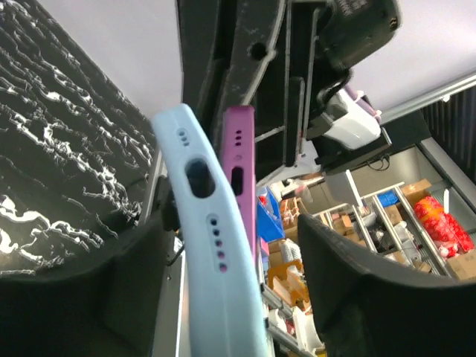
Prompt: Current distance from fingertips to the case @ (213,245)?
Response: 3.2 in

